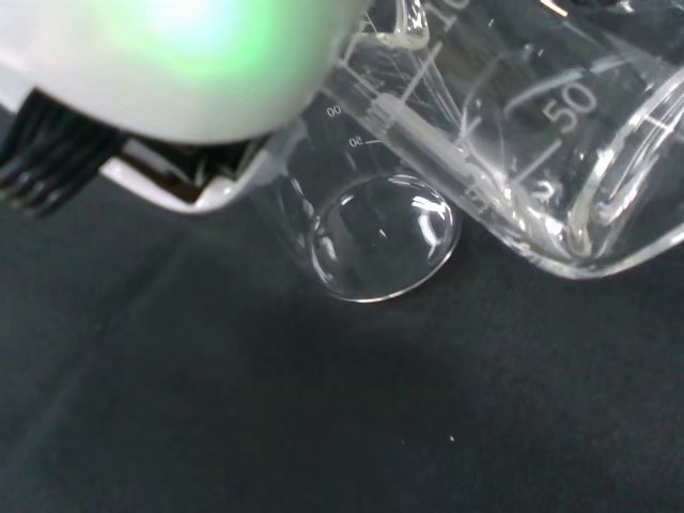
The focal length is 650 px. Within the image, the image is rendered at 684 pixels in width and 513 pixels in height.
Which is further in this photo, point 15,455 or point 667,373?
point 15,455

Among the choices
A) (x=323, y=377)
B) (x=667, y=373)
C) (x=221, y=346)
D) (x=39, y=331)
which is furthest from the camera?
(x=39, y=331)

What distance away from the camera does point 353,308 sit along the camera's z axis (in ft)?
0.732

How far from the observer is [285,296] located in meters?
0.237

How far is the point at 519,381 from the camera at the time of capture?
187 millimetres

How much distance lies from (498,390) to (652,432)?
4.0 cm

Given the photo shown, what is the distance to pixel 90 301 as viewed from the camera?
0.276m

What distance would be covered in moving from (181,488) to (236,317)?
0.061m

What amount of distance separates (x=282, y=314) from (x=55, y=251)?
134 millimetres

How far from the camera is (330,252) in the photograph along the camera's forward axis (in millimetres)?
240

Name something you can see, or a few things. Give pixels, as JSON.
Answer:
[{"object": "table beaker", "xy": [379, 229]}]

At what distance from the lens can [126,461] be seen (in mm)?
223

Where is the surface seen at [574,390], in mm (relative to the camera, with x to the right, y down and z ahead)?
(63, 37, 180)

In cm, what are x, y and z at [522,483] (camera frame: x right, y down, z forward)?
(4.6, 5.9, 17.2)

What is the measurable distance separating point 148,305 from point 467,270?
0.422ft

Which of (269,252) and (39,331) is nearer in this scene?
(269,252)

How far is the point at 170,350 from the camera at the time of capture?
0.800 ft

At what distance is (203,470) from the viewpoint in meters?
0.210
